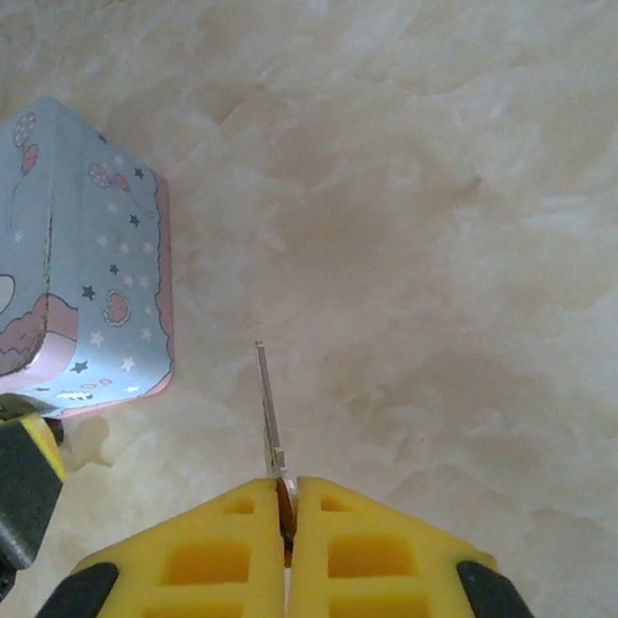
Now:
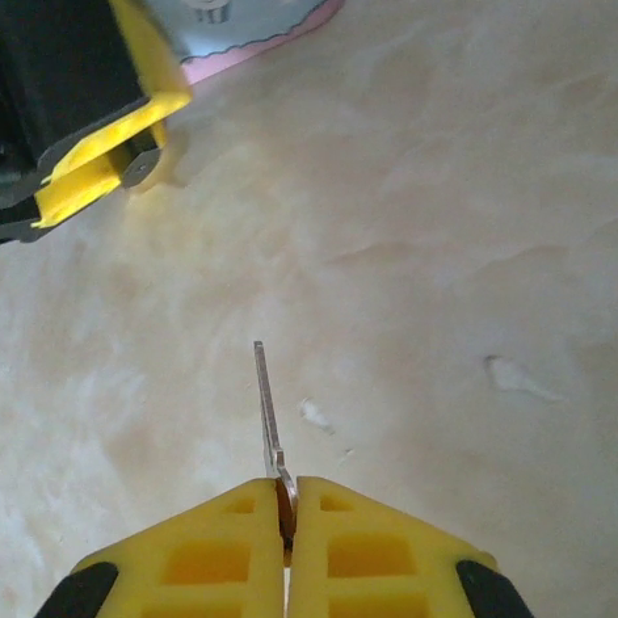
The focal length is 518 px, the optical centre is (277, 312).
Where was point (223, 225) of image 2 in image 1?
[149, 498]
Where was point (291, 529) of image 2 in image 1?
on the gripper
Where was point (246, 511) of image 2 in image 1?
on the gripper
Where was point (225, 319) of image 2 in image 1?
hidden
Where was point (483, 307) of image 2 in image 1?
hidden
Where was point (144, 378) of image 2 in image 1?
out of view
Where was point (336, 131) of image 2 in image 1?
[218, 425]
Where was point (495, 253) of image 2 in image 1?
hidden
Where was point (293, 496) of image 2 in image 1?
on the gripper
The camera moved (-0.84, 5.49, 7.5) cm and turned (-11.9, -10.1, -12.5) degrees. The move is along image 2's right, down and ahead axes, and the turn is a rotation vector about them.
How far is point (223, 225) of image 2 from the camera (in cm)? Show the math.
In image 1: (149, 498)
Lens distortion: small
Without the rotation = (149, 498) rotated by (11.9, 10.1, 12.5) degrees = (223, 361)
Disparity in y = 361 - 225 = 136 px
Pixels from centre = 361 - 312 = 49 px
Depth = (focal length * move down - pixels from centre * move ahead) / disparity = (518 * 5.49 - 49 * 7.5) / 136 = (2843.82 - 367.5) / 136 = 2476.32 / 136 = 18.2 cm
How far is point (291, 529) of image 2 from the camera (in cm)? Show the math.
In image 1: it moves with the camera, so can't triangulate
Depth by eye ≈ 7.4 cm
